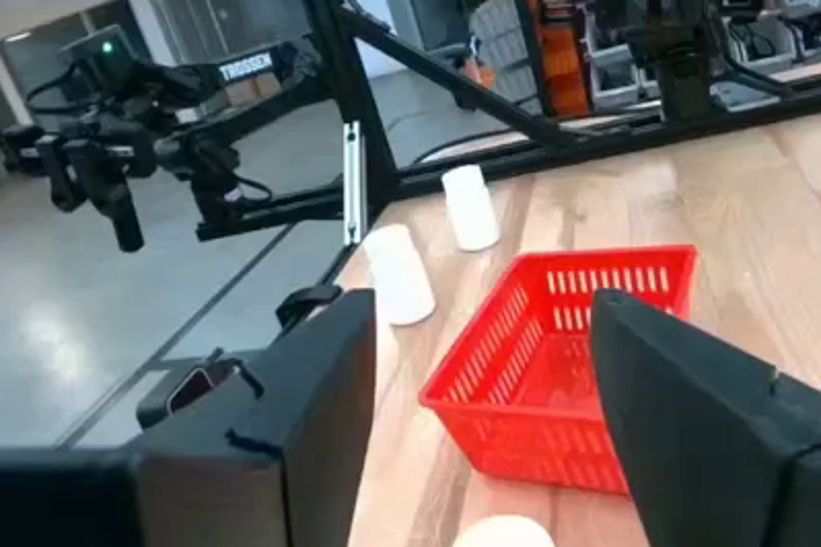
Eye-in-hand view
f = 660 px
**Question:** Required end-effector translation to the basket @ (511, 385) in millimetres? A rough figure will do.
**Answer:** The fingertips need to go 45 mm to the right, 180 mm down and 227 mm forward.

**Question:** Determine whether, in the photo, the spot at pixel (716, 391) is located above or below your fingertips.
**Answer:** In the photo, the spot at pixel (716, 391) is below the fingertips.

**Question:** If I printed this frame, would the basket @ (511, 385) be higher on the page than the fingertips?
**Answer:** No.

